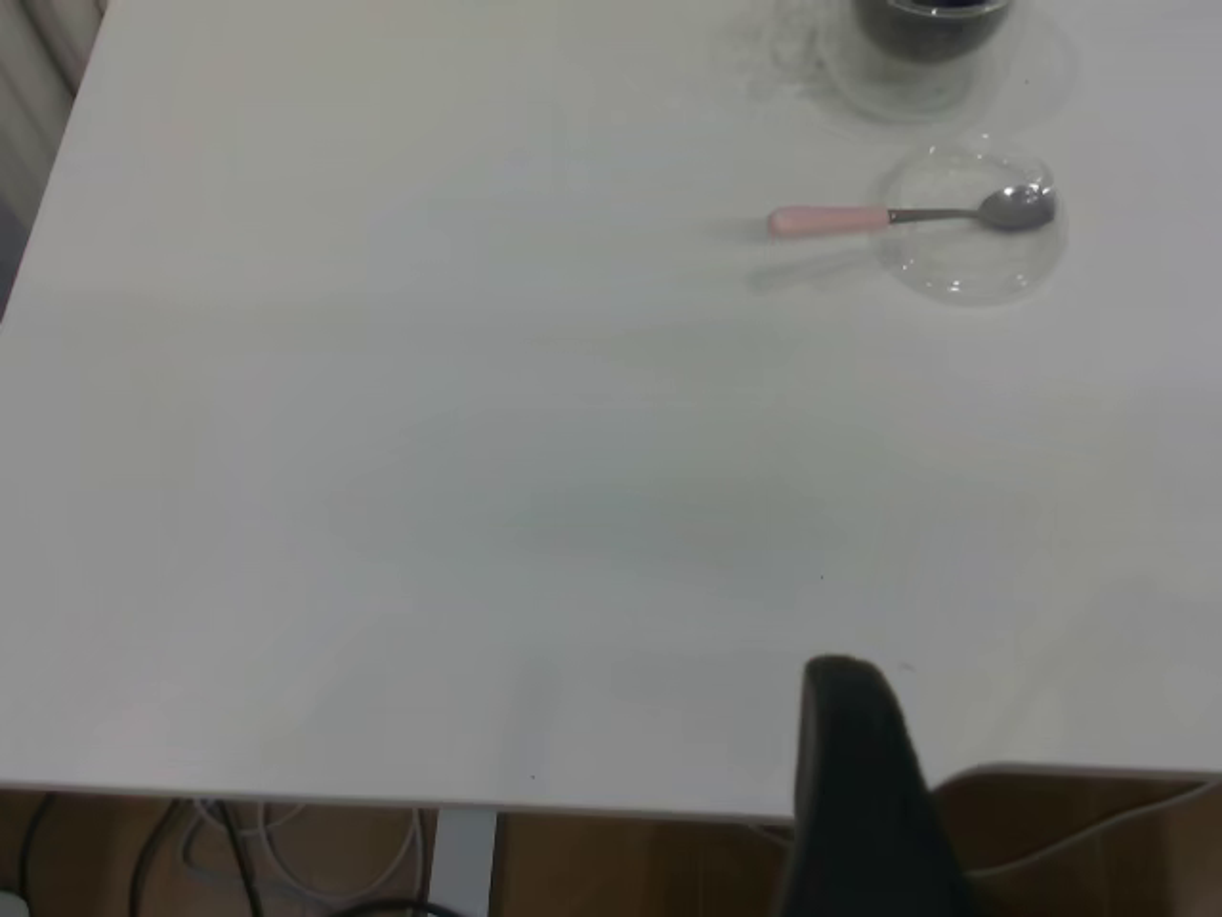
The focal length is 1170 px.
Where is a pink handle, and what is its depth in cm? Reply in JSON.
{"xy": [791, 220], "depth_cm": 55.5}
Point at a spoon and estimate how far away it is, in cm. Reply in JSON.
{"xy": [1020, 209], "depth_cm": 55.1}
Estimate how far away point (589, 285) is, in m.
0.548
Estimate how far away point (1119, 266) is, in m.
0.540
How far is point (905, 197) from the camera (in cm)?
56.1
